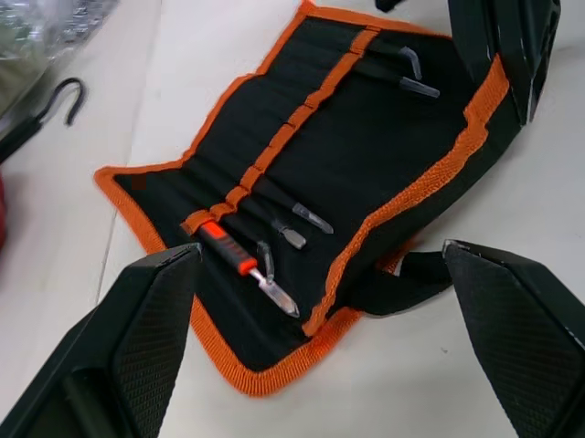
the spot at [137, 87] or the spot at [519, 318] nearer to camera

The spot at [519, 318]

What's the camera depth reading for the spot at [531, 213] in centimeters?

14.4 centimeters

Which object, the spot at [189, 234] or the spot at [26, 129], has more distance to the camera?

The spot at [26, 129]

From where this photo was taken, how far away is the spot at [496, 18] in centimeters?

13.5 centimeters

Tell me the distance from the viewpoint to the spot at [110, 322]. Answer in centimeters.

6.1 centimeters

